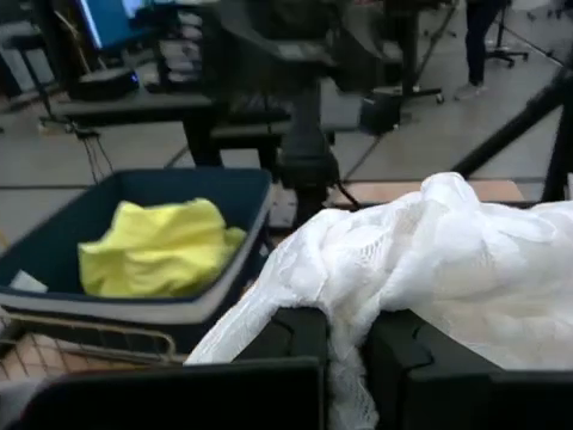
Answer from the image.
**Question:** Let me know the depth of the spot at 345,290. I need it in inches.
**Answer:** 3.3

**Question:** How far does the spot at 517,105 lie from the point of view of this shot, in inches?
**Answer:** 129.0

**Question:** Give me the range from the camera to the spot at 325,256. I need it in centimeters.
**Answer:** 9.0

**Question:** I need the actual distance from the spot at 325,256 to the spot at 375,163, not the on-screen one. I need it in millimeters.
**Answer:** 2739

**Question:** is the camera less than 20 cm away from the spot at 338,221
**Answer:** yes

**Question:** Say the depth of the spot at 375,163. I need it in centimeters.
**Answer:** 273.1

